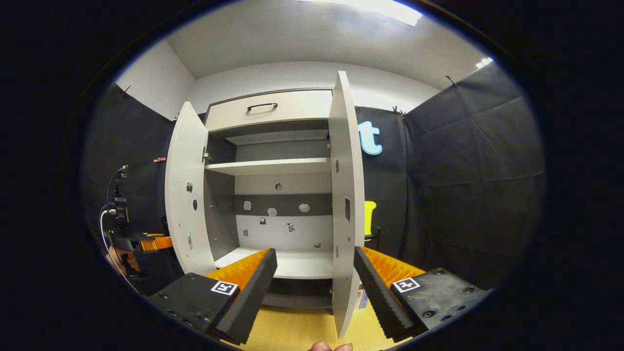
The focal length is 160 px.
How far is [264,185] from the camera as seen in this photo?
28.51 inches

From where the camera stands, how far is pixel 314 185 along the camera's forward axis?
2.428 ft

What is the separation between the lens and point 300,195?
733mm

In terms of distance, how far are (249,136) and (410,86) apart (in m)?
2.112

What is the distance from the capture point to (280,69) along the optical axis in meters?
1.316

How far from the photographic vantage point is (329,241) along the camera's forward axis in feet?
2.364

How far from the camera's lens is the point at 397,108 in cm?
101.2

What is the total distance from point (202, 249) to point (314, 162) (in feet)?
1.682

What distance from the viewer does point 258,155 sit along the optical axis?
709 mm

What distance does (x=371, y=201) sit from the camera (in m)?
0.871

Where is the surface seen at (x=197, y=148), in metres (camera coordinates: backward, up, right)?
(-0.394, 0.113, -0.375)

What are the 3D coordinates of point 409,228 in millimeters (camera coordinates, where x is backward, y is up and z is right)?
(-827, -365, 627)

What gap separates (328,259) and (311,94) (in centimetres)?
75.2

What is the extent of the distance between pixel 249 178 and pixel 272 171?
0.174 meters

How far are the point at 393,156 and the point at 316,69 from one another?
4.620 ft

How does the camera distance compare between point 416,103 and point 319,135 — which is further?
point 416,103

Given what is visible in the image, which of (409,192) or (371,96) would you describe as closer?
(409,192)

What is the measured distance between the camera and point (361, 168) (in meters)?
0.214

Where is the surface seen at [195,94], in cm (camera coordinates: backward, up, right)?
(-116.0, 112.0, -137.1)

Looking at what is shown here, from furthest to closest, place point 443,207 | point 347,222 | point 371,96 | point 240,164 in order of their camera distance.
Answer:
point 371,96 → point 443,207 → point 240,164 → point 347,222

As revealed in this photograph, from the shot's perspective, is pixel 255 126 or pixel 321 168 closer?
pixel 255 126

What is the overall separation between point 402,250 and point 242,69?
2.540 m

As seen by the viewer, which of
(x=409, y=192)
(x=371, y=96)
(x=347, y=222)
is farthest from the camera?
(x=371, y=96)
